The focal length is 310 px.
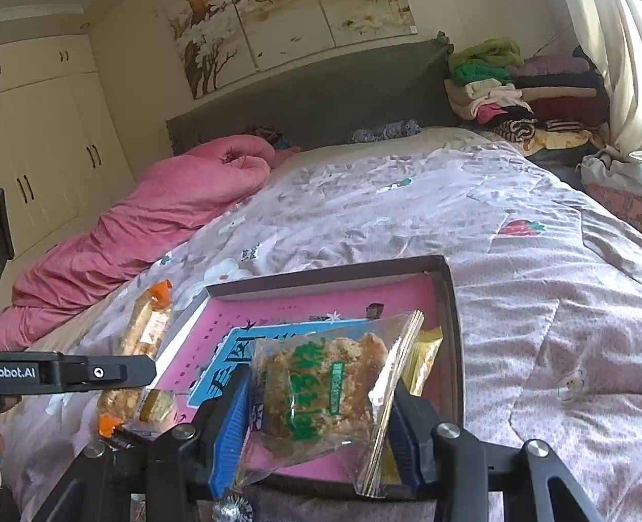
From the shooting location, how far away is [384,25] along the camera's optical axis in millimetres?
1719

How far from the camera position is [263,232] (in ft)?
2.013

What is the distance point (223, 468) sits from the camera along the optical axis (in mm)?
66

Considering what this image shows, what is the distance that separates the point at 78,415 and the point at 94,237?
593 mm

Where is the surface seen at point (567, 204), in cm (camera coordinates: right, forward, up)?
(40.8, 39.6, 10.5)

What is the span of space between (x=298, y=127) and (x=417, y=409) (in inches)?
84.37

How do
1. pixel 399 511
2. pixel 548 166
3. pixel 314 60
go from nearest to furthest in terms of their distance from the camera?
1. pixel 399 511
2. pixel 548 166
3. pixel 314 60

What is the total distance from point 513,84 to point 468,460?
1810 mm

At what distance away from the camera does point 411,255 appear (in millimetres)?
396

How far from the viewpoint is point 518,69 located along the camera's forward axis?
1200mm

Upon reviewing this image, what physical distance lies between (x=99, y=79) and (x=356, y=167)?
3.093m

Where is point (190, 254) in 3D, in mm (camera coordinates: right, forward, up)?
(-290, 657, 18)

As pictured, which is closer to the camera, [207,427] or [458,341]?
[207,427]

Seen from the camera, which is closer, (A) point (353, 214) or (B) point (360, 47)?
(A) point (353, 214)

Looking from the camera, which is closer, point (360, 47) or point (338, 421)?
point (338, 421)

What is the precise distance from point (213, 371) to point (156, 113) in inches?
110.87

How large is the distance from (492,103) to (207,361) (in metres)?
1.646

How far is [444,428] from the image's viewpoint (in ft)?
0.233

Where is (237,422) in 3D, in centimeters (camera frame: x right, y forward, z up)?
(-2.6, 8.4, -4.9)

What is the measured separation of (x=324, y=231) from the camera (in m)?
0.552

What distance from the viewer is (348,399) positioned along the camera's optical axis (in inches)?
3.37

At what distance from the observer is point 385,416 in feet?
0.269

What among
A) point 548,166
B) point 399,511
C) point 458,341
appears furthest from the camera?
point 548,166
